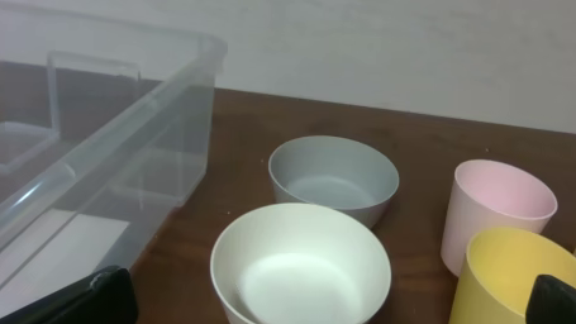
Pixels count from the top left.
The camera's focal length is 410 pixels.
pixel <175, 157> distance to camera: 34.2 centimeters
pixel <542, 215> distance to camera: 29.4 centimeters
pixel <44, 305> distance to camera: 8.0 centimeters
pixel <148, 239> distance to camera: 34.0 centimeters
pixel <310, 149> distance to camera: 41.6 centimeters
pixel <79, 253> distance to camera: 24.8 centimeters
